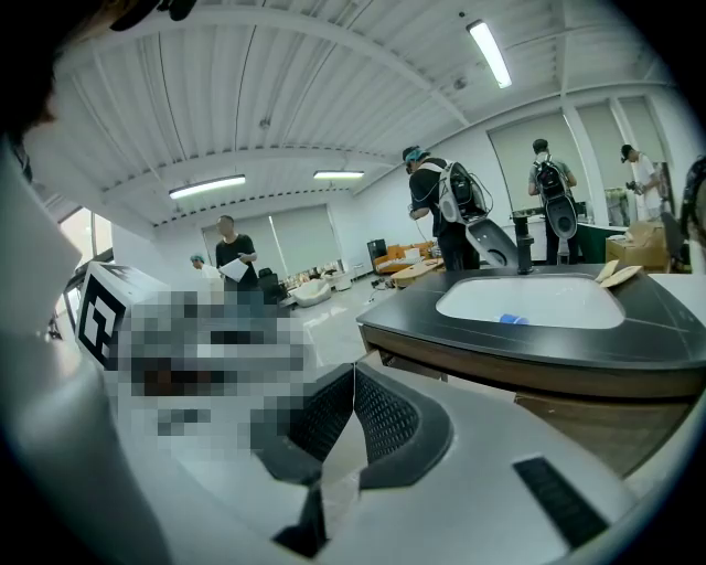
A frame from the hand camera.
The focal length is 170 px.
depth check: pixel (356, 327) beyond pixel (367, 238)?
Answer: no
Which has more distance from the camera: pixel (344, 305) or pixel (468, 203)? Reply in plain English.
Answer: That would be pixel (344, 305).
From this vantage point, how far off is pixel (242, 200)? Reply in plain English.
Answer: About 10.9 feet from the camera.
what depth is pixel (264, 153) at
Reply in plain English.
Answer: 6.5 feet or so.
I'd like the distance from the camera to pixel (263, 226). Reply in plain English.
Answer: Pixel (263, 226) sits about 12.7 feet away.
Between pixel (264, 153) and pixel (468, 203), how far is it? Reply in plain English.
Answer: Around 9.1 feet.
